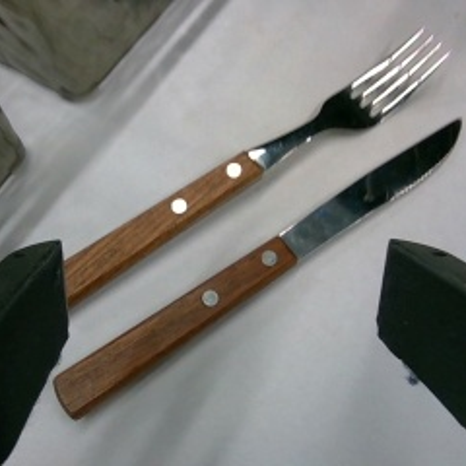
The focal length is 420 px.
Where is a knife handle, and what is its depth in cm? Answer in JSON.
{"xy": [119, 362], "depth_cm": 14.6}
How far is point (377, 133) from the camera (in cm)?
19.2
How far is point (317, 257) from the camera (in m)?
0.169
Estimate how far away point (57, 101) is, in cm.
20.0
